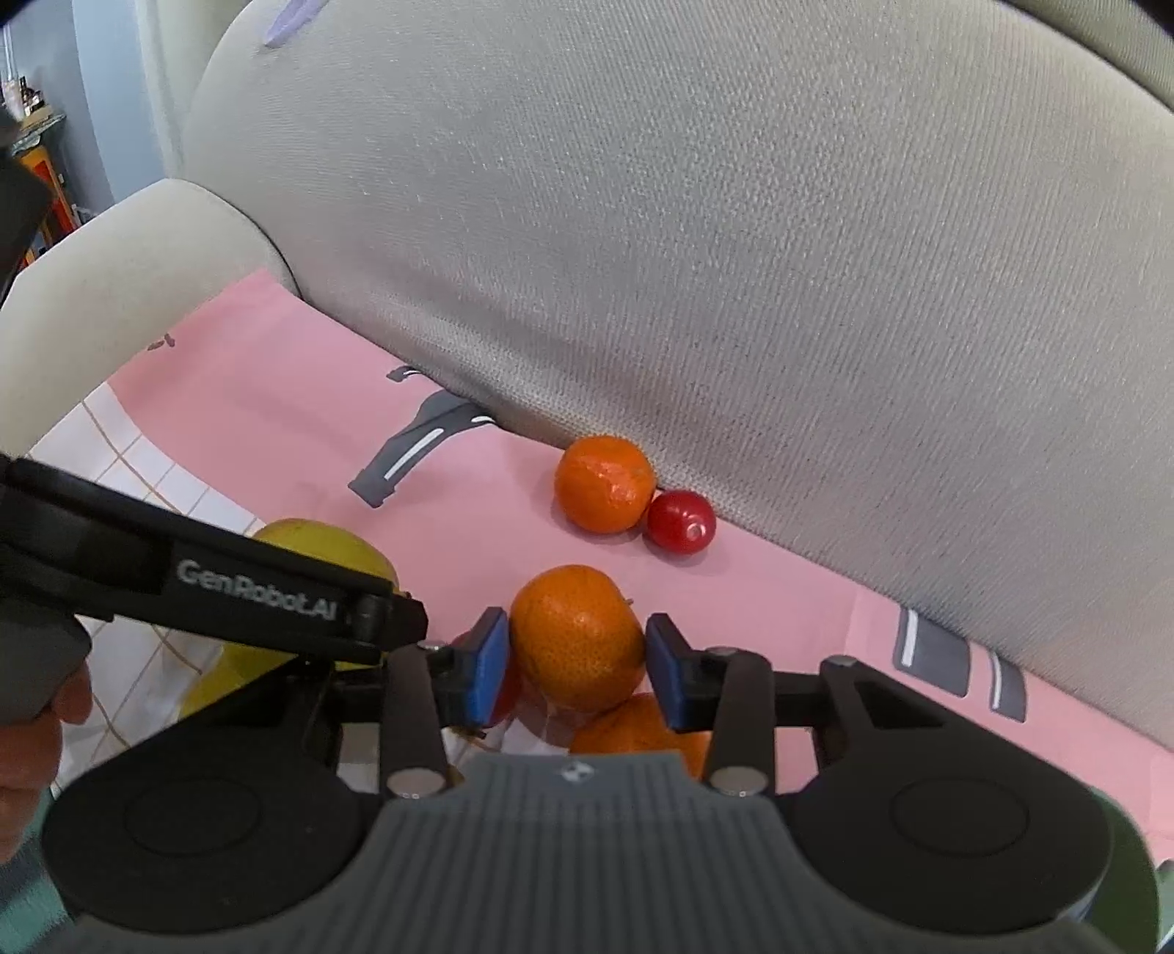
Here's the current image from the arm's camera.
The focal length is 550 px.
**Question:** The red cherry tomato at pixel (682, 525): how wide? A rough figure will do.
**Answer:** 29 millimeters

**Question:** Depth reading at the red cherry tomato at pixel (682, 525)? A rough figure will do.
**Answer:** 223 millimeters

